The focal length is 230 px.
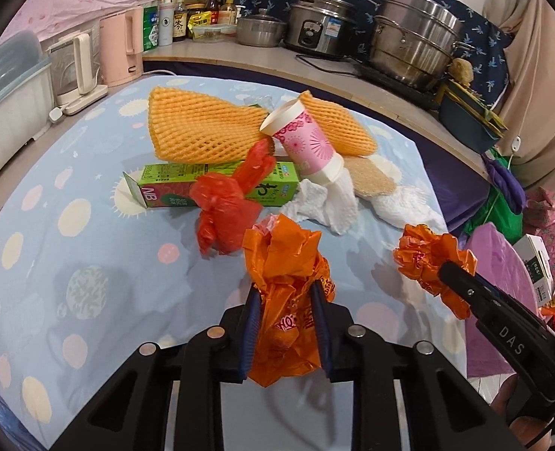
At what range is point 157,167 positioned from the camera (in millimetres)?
187

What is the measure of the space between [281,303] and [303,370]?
40 millimetres

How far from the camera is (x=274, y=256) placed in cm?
11.3

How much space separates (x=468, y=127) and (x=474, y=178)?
17.1 centimetres

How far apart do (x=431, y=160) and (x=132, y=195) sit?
0.704 m

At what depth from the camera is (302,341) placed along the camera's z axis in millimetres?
105

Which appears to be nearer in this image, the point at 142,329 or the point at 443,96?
the point at 142,329

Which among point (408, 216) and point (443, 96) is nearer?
point (408, 216)

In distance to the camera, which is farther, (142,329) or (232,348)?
(142,329)

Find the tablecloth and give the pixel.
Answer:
[79,195]

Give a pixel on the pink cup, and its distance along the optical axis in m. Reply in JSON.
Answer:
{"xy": [307, 143], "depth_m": 0.206}

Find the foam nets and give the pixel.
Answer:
[202, 131]

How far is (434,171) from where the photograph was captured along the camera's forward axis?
563 millimetres

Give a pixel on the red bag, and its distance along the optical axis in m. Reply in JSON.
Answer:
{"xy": [225, 206], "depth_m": 0.156}

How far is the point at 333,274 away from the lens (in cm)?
20.1

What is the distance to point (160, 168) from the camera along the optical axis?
7.34 inches

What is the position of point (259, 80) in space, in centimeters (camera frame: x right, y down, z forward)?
(-4.5, -35.1, 47.9)

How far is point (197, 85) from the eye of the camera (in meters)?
0.397

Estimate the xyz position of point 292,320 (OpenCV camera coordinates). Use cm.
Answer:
(0.7, 4.7, 10.6)

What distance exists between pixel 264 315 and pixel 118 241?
0.528 feet

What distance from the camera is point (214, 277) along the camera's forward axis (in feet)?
0.589
